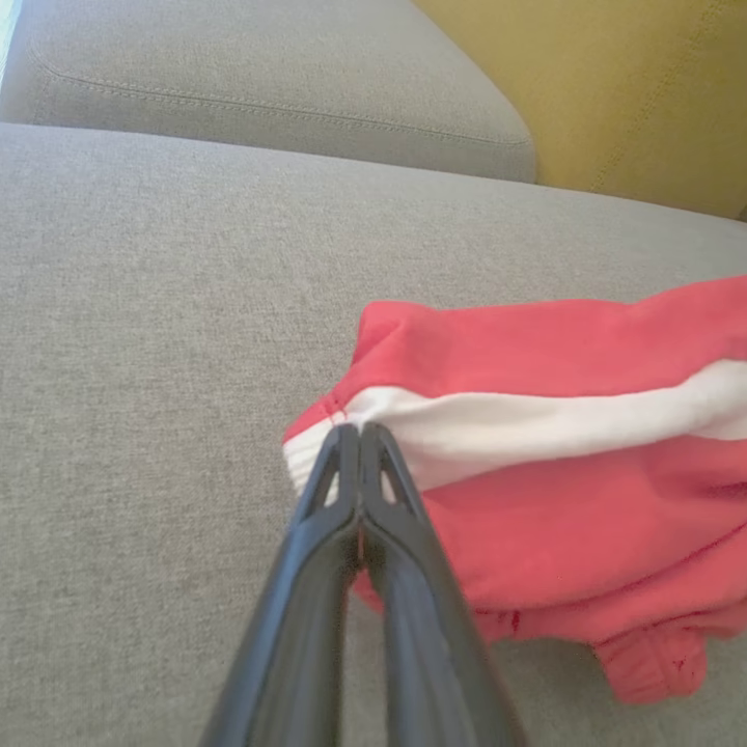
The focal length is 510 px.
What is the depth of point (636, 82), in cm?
53.8
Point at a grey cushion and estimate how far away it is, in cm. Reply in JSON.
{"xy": [312, 76], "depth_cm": 48.5}
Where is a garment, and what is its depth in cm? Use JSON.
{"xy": [640, 439], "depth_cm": 14.0}
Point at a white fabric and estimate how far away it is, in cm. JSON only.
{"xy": [469, 432], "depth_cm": 11.9}
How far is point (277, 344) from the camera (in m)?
0.202
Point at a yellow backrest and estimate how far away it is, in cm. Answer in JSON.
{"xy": [672, 91], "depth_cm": 52.6}
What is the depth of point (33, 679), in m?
0.119
